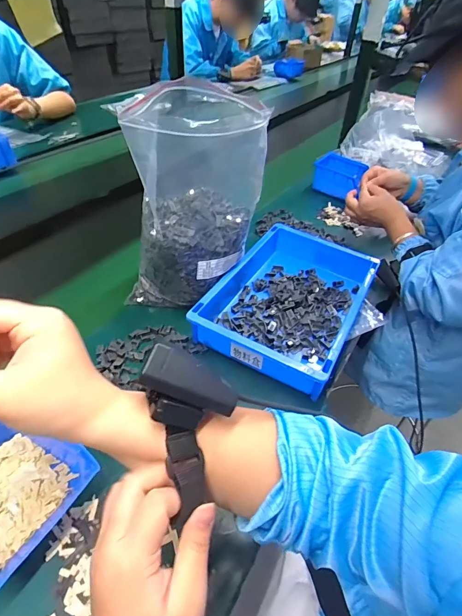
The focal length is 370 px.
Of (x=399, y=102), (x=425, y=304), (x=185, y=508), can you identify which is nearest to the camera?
(x=185, y=508)

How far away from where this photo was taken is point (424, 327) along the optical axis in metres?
0.738

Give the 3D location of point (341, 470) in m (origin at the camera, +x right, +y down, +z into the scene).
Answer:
(0.076, 0.111, 0.243)

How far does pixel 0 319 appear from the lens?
238 millimetres

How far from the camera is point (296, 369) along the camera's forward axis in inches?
18.03

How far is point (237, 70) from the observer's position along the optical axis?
83.50 inches

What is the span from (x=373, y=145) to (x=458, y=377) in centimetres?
68.3

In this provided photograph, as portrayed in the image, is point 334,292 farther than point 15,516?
Yes

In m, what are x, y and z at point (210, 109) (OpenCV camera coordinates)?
(-0.029, -0.286, 0.534)

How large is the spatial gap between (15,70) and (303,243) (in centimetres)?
126.1

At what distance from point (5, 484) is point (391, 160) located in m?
1.129

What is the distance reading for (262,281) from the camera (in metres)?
0.658

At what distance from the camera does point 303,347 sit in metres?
0.555

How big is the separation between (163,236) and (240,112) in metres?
0.211

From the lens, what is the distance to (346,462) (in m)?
0.250

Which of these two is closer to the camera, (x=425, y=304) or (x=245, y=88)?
(x=425, y=304)

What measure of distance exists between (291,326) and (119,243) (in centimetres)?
59.6

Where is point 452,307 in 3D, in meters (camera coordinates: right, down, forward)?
(0.368, -0.001, 0.585)

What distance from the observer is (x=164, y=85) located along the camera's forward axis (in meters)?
0.469

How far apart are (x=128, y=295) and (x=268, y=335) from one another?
9.76 inches

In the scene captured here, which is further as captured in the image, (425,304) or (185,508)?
(425,304)

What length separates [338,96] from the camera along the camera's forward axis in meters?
1.922

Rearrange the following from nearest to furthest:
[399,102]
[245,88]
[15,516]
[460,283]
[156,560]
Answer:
1. [156,560]
2. [15,516]
3. [460,283]
4. [399,102]
5. [245,88]
